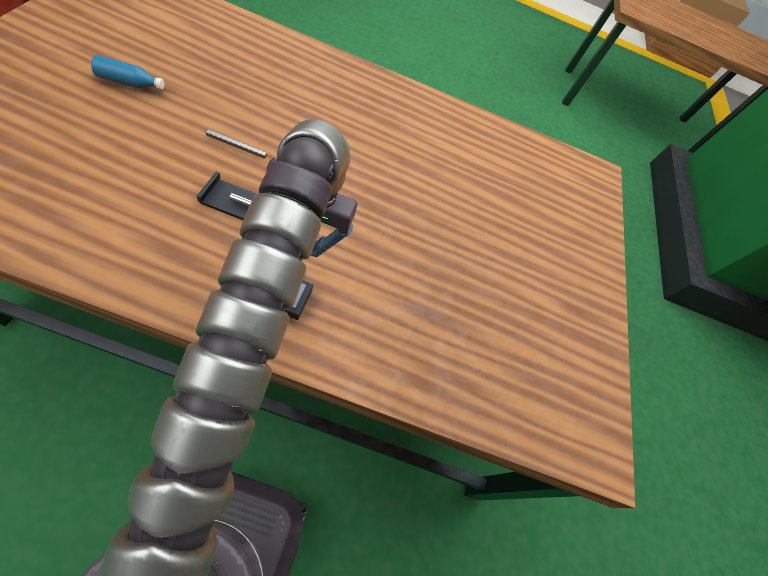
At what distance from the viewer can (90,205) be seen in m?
1.07

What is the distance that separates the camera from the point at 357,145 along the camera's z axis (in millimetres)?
1411

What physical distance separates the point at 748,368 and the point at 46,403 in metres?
3.81

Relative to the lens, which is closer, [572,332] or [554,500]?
[572,332]

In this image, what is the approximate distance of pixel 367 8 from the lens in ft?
11.68

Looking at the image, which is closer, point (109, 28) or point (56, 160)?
point (56, 160)

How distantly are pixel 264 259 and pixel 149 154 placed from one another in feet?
3.24

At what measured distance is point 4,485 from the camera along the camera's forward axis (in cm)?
143.5

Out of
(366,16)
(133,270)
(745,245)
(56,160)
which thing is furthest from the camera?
(366,16)

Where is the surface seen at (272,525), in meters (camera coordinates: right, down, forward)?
(-0.393, 0.836, 1.396)

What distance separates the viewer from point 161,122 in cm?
125.7

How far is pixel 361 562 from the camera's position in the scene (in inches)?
61.85

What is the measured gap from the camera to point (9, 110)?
1.15 m

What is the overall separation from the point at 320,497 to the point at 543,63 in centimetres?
413.9

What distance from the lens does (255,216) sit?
482 millimetres

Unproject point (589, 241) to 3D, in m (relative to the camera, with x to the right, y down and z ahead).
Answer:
(0.752, -0.170, 1.449)

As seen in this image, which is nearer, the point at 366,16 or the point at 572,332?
the point at 572,332

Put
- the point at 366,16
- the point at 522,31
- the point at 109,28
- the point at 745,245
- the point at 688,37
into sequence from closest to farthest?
the point at 109,28
the point at 745,245
the point at 688,37
the point at 366,16
the point at 522,31

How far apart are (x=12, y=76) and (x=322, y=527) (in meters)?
1.88

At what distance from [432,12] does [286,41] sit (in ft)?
9.41

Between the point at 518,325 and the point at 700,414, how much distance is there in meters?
1.89

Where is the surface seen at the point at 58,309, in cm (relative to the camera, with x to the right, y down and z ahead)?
(-144.6, 9.6, 176.1)

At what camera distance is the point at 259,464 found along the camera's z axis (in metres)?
1.65
